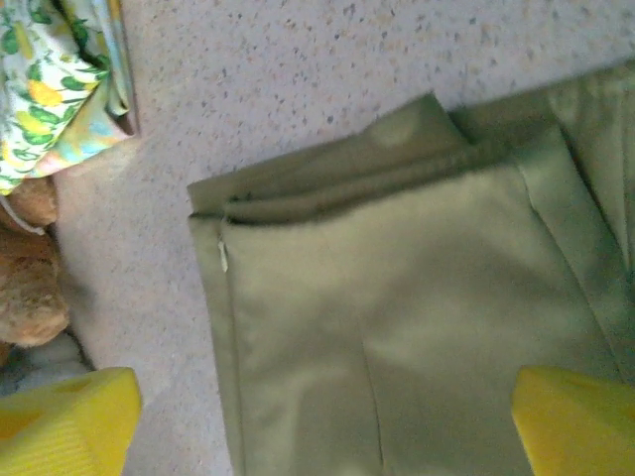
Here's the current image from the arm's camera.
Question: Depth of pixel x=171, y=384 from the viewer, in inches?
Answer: 13.3 in

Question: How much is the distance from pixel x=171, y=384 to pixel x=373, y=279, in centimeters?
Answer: 26.5 cm

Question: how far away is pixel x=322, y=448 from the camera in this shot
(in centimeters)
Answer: 18.9 cm

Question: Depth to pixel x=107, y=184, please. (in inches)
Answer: 13.7 in

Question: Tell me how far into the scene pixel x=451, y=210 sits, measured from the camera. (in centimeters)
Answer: 12.2 cm

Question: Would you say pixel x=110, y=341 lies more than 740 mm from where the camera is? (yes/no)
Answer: no

